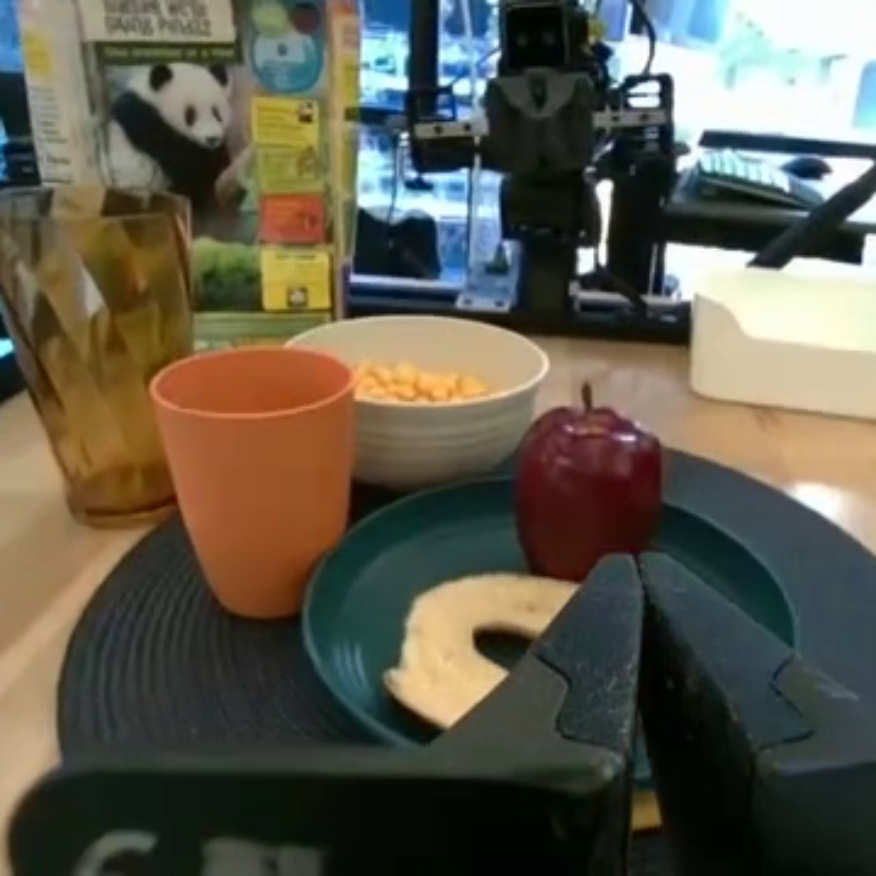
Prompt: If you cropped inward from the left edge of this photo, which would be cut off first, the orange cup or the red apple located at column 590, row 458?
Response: the orange cup

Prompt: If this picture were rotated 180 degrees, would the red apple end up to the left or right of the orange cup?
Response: left

